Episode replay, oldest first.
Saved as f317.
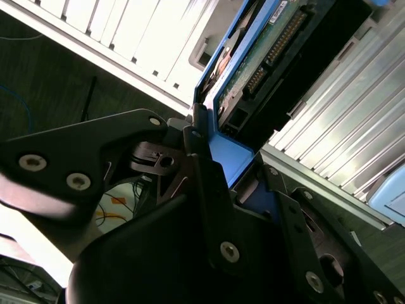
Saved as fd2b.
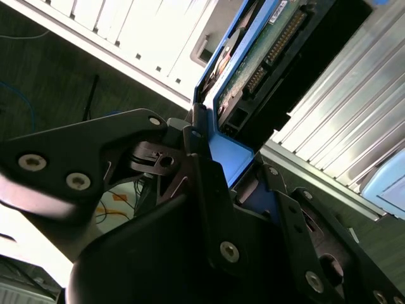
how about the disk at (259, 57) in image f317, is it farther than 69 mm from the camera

yes

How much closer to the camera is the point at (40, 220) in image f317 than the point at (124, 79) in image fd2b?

1218 mm

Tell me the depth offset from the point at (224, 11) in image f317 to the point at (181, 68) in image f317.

~55 mm

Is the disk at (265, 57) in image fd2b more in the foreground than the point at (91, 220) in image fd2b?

no

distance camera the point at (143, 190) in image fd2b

~1366 mm

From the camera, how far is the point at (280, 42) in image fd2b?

~111 mm

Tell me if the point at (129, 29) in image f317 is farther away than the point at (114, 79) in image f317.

no

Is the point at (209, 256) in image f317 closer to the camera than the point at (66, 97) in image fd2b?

yes

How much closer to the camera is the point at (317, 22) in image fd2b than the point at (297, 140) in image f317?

373 mm

